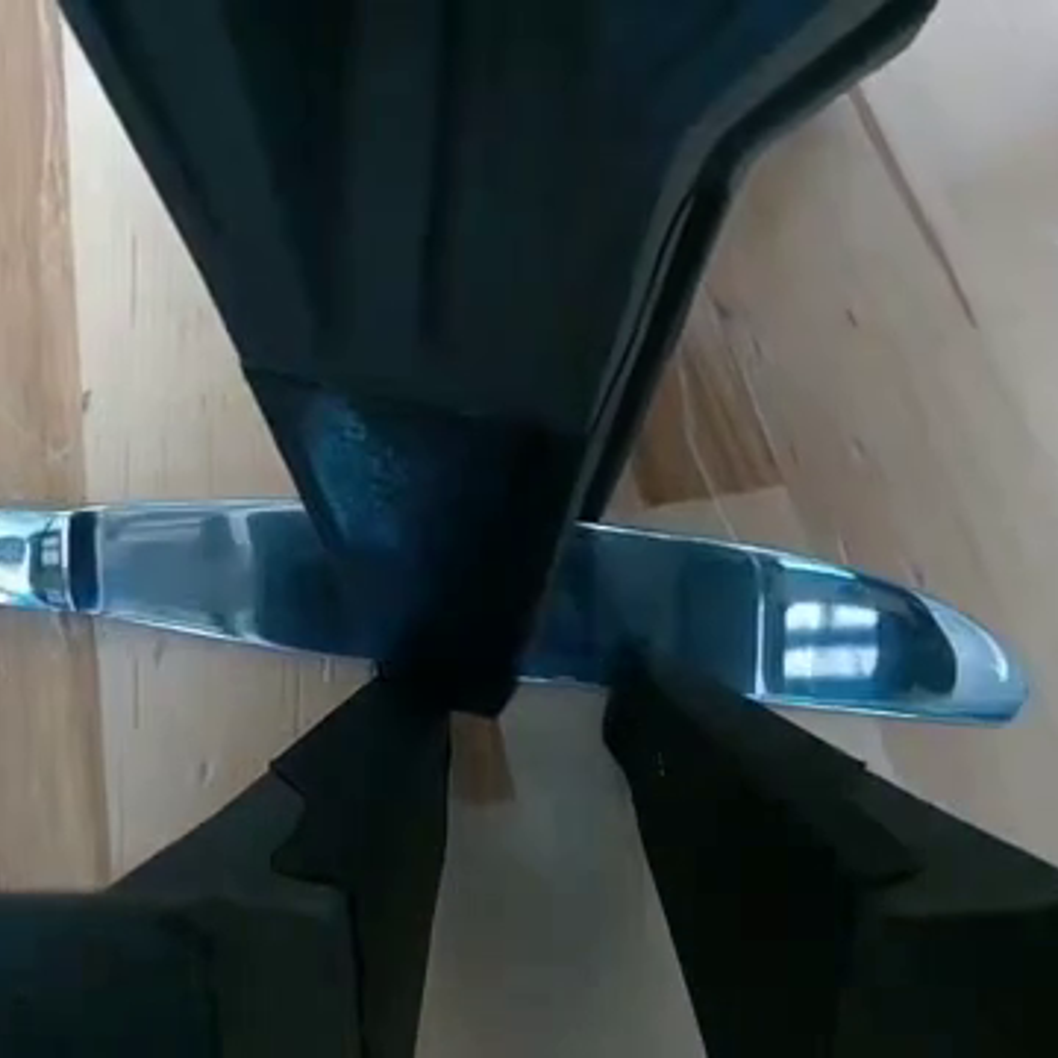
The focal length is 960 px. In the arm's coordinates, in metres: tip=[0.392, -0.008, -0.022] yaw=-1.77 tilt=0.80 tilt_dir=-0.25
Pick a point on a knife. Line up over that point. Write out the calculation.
Knife: at (697, 624)
Spot straight below the gripper: (552, 696)
Offset right in the image ≈ 0.016 m
Offset up in the image ≈ 0.007 m
Image right, in the arm's axes = (cos(yaw), sin(yaw)) = (cos(-1.77), sin(-1.77)) = (-0.198, -0.980)
Image up, in the arm's axes = (-sin(yaw), cos(yaw)) = (0.980, -0.198)
Move = offset right × image right + offset up × image up = 0.016 × (-0.198, -0.980) + 0.007 × (0.980, -0.198) = (0.004, -0.017) m
Goal = tip + move = (0.392, -0.008) + (0.004, -0.017) = (0.396, -0.025) m
Length of the move = √(0.004² + (-0.017)²) = 0.017 m
Lined up to begin with (within 0.02 m)? 0.017 < 0.02, so yes
